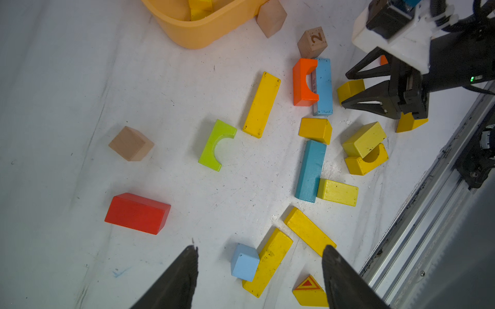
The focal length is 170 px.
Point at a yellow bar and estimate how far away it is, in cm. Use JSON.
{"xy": [262, 105], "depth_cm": 25.9}
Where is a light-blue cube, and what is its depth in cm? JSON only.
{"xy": [245, 262], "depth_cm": 23.2}
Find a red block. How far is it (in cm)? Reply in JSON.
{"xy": [136, 213], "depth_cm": 20.7}
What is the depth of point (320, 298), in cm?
25.3
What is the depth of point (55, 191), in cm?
21.5
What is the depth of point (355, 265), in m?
0.30
